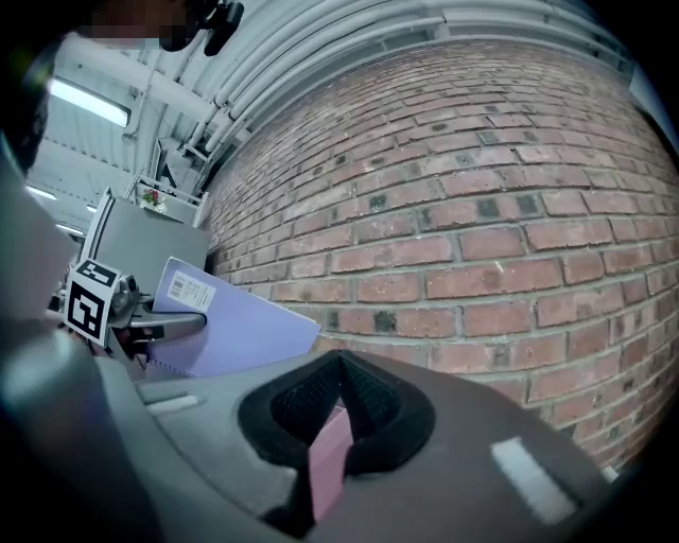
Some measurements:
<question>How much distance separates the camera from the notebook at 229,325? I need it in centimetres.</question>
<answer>20.6 centimetres.</answer>
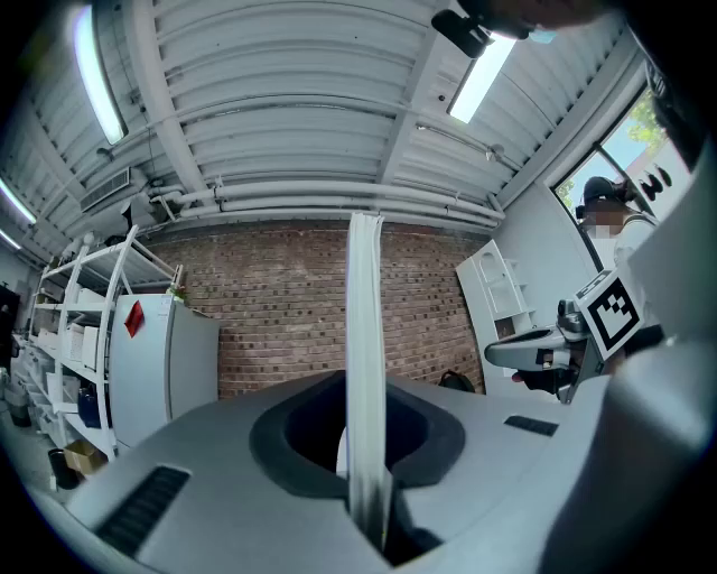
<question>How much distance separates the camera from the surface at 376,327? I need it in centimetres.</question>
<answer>9.3 centimetres.</answer>
